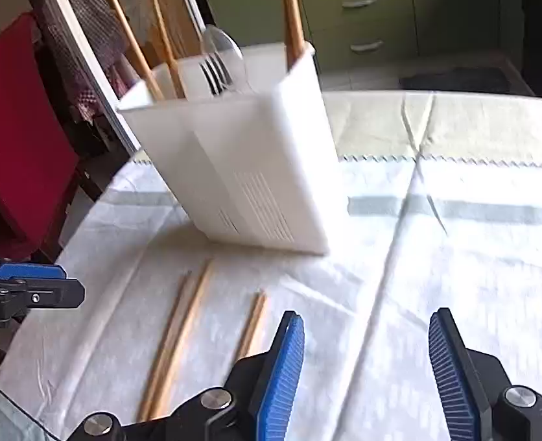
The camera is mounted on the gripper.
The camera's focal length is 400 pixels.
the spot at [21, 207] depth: 982 millimetres
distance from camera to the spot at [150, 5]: 1169 millimetres
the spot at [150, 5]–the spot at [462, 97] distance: 1158 millimetres
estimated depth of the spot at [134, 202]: 468 millimetres
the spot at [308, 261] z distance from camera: 323 millimetres
